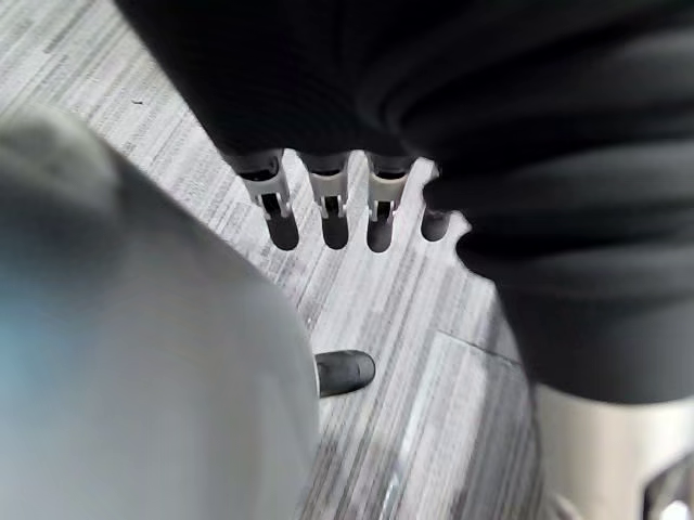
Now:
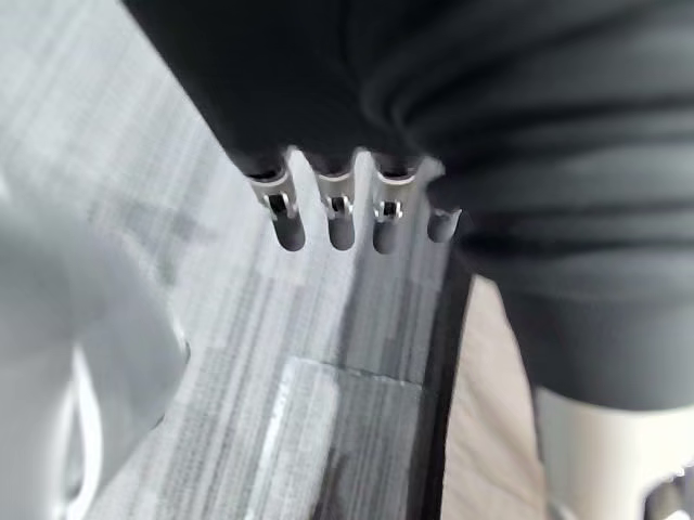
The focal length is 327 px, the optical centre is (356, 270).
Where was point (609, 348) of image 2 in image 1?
on the gripper
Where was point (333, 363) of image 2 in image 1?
[481, 346]
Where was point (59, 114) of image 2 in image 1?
hidden
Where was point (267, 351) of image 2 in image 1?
[417, 322]
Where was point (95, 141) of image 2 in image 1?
hidden
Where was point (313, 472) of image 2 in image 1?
[458, 456]
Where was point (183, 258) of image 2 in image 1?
[354, 232]
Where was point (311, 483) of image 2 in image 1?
[456, 467]
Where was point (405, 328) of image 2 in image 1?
hidden
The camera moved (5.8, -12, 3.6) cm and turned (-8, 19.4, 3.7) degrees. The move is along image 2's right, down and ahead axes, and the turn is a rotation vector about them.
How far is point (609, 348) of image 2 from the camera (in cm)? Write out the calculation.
In image 1: it moves with the camera, so can't triangulate
Depth by eye ≈ 6.2 cm
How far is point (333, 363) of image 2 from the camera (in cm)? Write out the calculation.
In image 1: (481, 346)
Lens distortion: small
Without the rotation = (481, 346) rotated by (8, -19.4, -3.7) degrees = (366, 291)
Disparity in y = 291 − 363 = -72 px
Pixels from centre = 291 − 270 = 21 px
Depth = (focal length × move down − pixels from centre × move ahead) / disparity = (327 × (-12) − 21 × 3.6) / (-72) = (-3924 − 75.6) / (-72) = -3999.6 / (-72) = 55.5 cm
